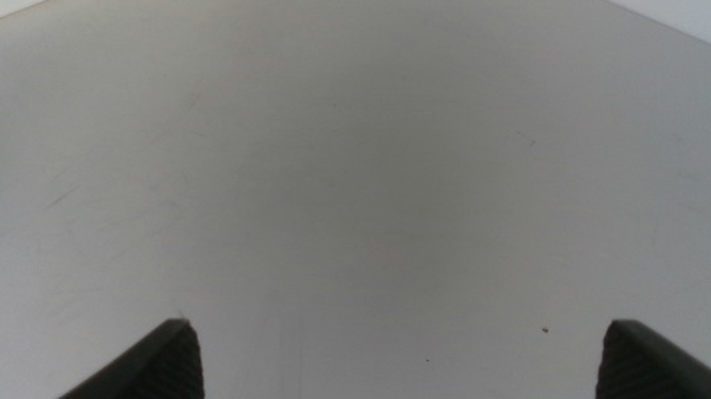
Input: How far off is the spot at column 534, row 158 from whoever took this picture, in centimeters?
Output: Approximately 45.0 centimeters
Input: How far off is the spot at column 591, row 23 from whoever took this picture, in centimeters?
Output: Approximately 56.5 centimeters
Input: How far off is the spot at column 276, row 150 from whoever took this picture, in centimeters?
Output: Approximately 45.0 centimeters
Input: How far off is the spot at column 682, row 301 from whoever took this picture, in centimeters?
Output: Approximately 37.4 centimeters
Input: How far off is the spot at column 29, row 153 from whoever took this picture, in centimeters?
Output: Approximately 43.9 centimeters
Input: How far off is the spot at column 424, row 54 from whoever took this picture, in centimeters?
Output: Approximately 53.2 centimeters
